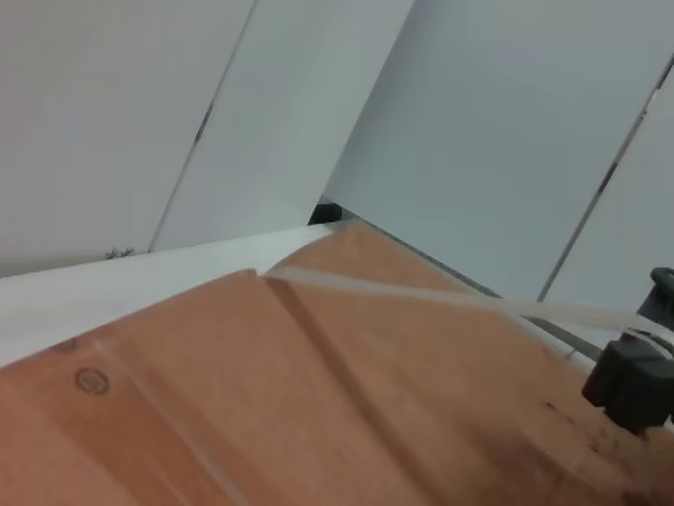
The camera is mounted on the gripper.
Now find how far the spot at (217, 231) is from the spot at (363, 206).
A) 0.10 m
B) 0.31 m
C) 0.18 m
B) 0.31 m
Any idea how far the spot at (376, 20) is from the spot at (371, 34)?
0.02 m
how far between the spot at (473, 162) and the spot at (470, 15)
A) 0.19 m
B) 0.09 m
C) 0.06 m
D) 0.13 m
A) 0.19 m
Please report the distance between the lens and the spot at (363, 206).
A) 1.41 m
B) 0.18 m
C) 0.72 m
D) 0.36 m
A) 1.41 m
